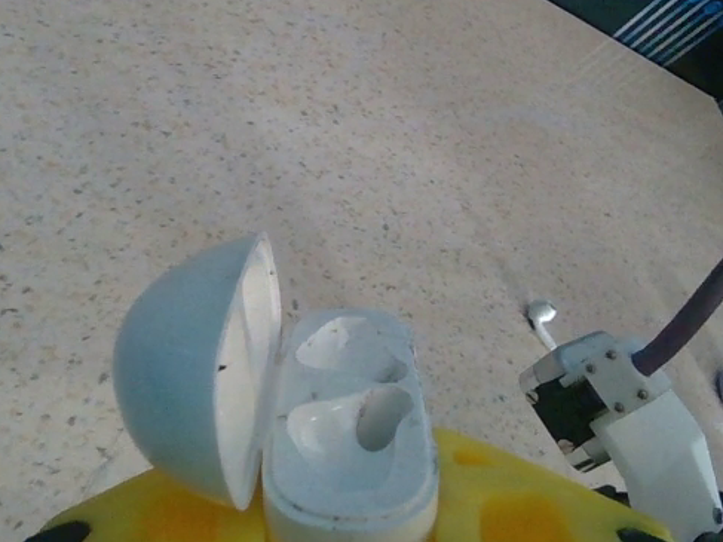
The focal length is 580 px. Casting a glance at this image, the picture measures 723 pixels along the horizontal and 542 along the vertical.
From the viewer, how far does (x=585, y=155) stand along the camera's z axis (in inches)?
20.74

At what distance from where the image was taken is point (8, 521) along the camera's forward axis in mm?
185

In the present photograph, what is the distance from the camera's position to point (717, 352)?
1.668ft

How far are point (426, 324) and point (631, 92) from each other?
487 millimetres

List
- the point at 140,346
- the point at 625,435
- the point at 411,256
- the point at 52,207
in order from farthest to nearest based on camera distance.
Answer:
the point at 411,256
the point at 52,207
the point at 625,435
the point at 140,346

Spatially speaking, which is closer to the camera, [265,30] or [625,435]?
[625,435]

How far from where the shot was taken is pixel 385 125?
380 mm

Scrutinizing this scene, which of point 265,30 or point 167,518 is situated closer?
point 167,518

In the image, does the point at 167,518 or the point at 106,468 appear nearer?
the point at 167,518

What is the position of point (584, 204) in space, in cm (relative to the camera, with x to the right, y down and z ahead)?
(18.6, -5.6, 48.6)

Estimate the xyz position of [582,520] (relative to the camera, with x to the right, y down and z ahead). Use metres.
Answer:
(0.024, 0.027, 0.064)

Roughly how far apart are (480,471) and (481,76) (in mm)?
457

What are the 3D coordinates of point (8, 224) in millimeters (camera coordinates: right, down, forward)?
(-139, -18, 221)

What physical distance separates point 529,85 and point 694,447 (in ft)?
1.298

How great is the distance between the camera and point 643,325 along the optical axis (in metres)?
0.458

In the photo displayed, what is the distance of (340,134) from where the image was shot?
0.352 metres

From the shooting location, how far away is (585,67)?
61.5 cm

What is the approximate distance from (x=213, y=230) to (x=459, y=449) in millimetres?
216

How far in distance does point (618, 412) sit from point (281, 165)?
0.205m

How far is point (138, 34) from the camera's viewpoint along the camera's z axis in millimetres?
296

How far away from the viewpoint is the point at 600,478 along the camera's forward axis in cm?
35.6

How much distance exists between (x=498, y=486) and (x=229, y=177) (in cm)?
24.8

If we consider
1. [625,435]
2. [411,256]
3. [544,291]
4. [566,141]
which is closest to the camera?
[625,435]
